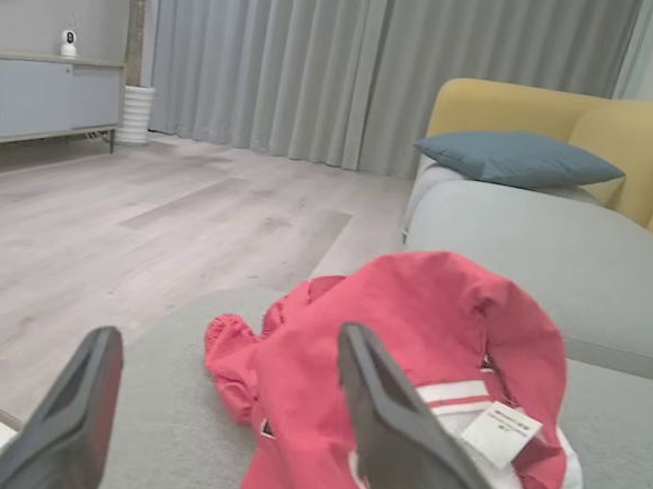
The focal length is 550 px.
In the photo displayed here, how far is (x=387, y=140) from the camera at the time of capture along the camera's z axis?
12.773ft

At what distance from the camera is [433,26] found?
12.116 ft

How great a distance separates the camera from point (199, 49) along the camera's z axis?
3962 millimetres

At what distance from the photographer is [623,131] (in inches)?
80.64

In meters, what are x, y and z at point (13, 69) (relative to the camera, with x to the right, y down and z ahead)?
(-1.300, -0.746, 2.148)

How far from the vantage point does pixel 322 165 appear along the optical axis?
3947 mm

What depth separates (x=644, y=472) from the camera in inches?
14.76

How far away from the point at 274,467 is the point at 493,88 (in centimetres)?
293.5

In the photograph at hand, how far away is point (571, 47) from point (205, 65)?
2339mm

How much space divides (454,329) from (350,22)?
371.8 cm

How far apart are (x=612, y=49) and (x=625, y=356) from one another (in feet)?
11.022

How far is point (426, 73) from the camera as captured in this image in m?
3.768

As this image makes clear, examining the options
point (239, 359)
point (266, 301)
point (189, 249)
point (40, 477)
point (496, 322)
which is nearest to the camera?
point (40, 477)

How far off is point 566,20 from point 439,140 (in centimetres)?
205.9

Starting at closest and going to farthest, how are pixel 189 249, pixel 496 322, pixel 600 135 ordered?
pixel 496 322, pixel 189 249, pixel 600 135

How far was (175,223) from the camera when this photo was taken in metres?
1.992

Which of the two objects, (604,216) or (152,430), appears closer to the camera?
(152,430)

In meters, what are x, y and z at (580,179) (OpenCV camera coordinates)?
(0.767, -0.194, 1.847)

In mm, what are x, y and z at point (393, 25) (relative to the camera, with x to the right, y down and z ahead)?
(407, -1398, 3733)

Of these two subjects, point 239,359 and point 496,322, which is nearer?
point 496,322

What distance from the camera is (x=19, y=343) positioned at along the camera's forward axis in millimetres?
1019

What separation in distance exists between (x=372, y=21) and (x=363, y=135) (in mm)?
708

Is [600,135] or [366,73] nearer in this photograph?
[600,135]
